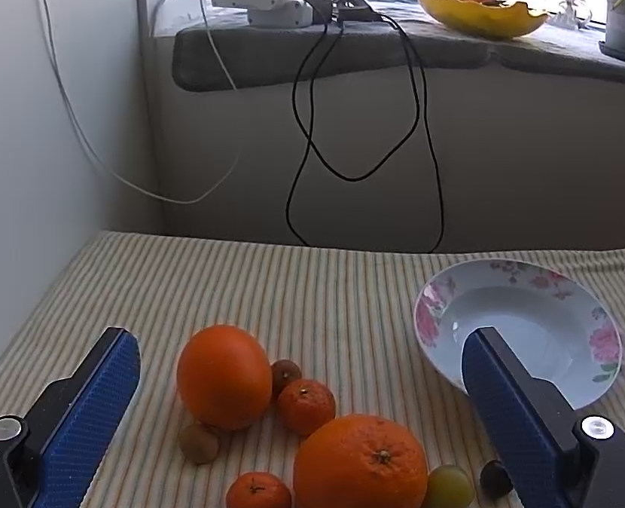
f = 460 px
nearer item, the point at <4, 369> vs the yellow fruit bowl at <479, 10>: The point at <4, 369>
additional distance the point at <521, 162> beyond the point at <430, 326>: 0.27m
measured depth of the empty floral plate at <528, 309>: 0.38m
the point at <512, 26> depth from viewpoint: 0.53m
